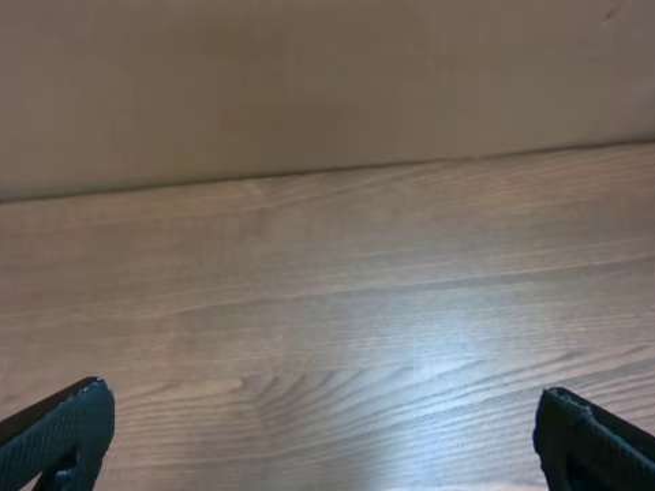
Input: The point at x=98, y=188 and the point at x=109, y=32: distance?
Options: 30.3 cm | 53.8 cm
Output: 30.3 cm
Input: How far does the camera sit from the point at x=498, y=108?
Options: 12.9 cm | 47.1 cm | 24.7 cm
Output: 47.1 cm
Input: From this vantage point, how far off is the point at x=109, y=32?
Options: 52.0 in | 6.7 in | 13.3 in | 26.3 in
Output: 13.3 in
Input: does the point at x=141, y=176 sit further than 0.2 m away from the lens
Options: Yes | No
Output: Yes
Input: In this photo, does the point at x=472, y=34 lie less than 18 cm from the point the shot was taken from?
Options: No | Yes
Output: No
